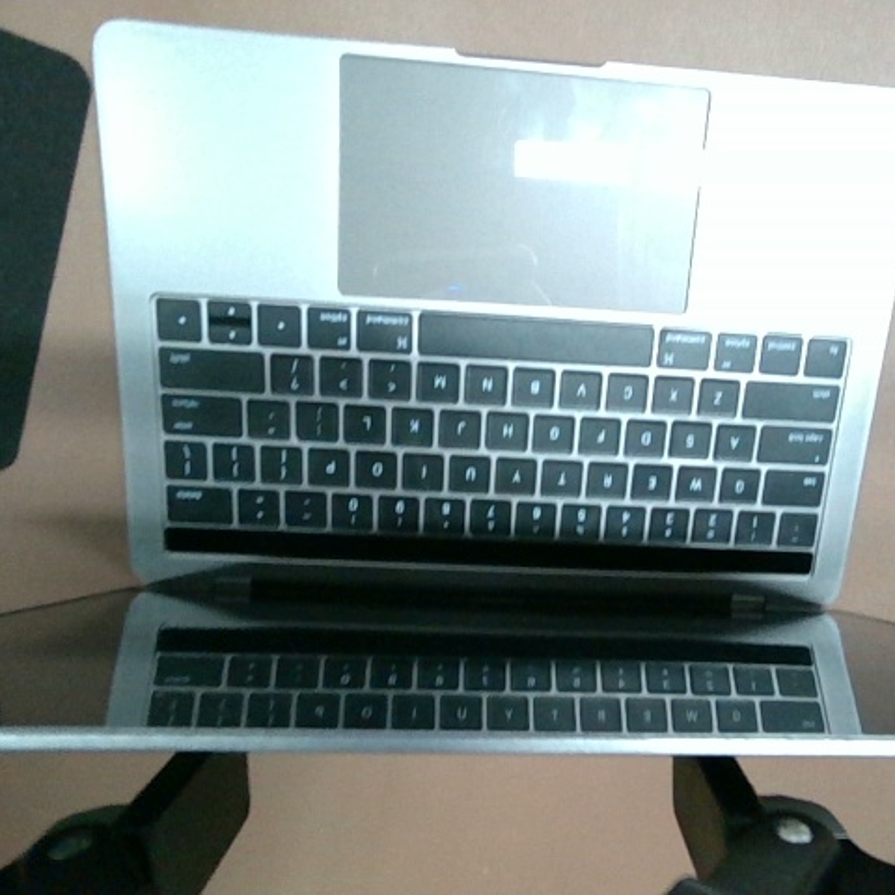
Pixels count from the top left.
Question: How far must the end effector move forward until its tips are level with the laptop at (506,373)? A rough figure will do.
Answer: 13 cm

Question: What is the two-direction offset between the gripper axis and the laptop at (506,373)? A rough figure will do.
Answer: Right by 1 cm / up by 8 cm

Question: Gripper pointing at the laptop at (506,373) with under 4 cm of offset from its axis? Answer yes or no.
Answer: No

